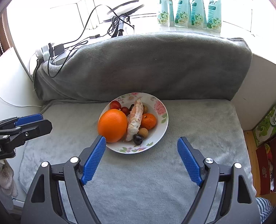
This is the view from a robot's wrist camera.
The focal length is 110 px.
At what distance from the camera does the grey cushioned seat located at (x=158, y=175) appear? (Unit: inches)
Estimated at 8.1 in.
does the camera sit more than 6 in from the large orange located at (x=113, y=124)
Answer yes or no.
Yes
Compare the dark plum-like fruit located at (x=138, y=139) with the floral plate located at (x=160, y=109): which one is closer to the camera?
Should be the dark plum-like fruit.
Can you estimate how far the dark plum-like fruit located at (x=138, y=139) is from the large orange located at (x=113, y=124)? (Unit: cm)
Looks like 6.1 cm.
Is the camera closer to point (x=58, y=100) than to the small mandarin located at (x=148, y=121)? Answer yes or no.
No
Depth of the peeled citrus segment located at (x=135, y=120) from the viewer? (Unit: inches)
Somewhere near 9.6 in.
